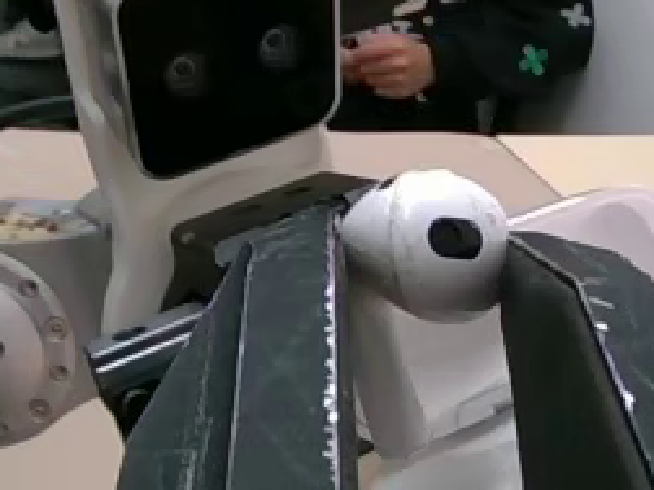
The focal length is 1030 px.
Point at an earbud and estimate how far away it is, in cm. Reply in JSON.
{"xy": [426, 237], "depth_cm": 9.6}
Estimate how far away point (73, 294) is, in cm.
24.9
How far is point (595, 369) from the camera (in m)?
0.071
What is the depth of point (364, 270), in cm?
10.2
